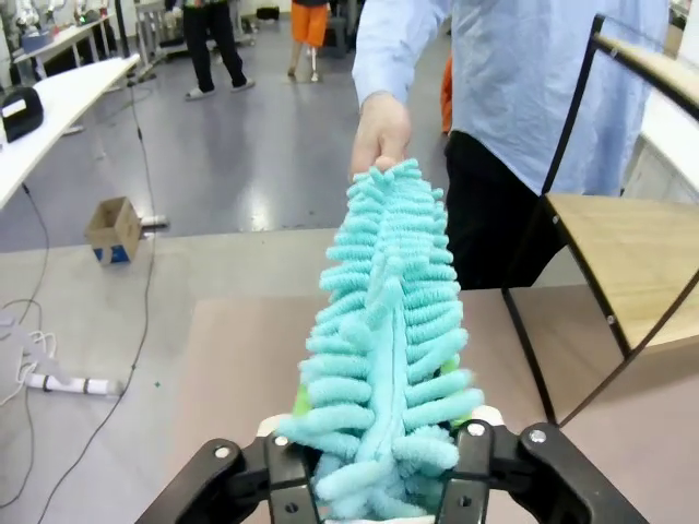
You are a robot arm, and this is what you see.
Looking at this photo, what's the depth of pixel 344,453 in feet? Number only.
0.3
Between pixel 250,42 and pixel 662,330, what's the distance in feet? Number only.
16.5
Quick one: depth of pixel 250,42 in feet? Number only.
13.7
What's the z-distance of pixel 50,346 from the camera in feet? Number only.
4.4
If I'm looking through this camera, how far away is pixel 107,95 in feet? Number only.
10.9
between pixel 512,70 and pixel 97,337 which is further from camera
pixel 97,337
